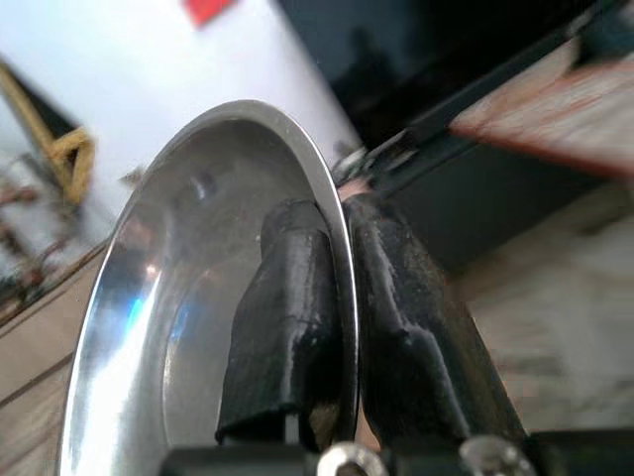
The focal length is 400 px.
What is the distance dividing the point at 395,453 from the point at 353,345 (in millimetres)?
17

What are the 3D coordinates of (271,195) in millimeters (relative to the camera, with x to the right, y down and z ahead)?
(-17, -15, 150)

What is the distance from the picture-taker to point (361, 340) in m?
0.07

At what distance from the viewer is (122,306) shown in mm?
212

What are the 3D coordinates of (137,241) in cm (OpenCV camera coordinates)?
(-9.4, 0.4, 20.9)

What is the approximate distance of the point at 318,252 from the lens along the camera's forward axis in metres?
0.07

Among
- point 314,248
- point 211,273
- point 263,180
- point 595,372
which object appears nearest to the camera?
point 314,248

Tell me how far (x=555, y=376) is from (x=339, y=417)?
3.068 ft

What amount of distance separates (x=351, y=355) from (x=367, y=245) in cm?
1.9

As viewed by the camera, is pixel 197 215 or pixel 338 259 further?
pixel 197 215

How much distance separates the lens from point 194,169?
18.0 cm

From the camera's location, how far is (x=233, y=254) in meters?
0.17

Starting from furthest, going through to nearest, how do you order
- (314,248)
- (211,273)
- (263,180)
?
(211,273)
(263,180)
(314,248)

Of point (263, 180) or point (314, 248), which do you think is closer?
point (314, 248)

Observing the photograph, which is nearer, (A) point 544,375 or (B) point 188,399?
(B) point 188,399

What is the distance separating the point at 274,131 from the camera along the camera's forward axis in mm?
116

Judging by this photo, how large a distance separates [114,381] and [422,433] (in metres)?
0.18

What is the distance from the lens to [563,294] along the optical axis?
0.87 meters

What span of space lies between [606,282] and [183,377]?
952 millimetres

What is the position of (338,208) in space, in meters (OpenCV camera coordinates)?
(0.005, -0.005, 0.081)

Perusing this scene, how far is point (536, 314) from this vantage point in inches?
34.54

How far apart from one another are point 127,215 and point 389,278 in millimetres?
182

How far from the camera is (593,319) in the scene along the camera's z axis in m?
0.82
